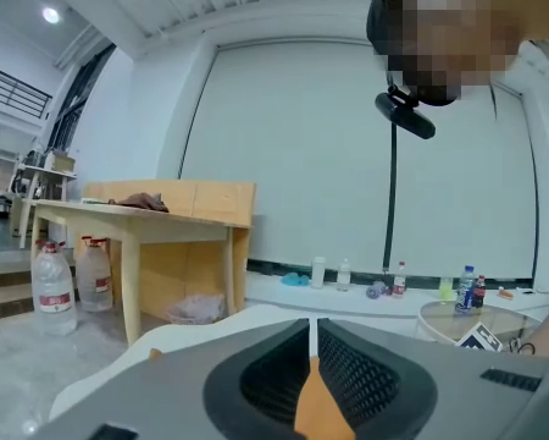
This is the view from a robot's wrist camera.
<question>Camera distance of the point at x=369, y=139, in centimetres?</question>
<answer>117.6</answer>
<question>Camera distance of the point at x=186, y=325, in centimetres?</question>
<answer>42.7</answer>
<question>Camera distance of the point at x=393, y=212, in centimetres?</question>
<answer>109.6</answer>
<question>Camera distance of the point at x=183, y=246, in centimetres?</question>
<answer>118.8</answer>
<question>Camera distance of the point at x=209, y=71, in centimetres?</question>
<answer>165.0</answer>
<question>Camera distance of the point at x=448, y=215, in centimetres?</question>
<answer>97.0</answer>
